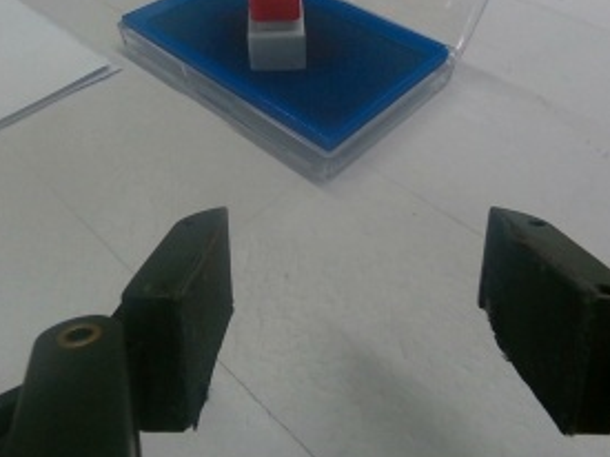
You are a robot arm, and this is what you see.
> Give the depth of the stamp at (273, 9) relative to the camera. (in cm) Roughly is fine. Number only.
19
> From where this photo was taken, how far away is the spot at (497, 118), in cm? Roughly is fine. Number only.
21
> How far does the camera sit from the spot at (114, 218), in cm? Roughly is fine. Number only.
17
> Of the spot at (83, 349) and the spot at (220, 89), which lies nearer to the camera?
spot at (83, 349)
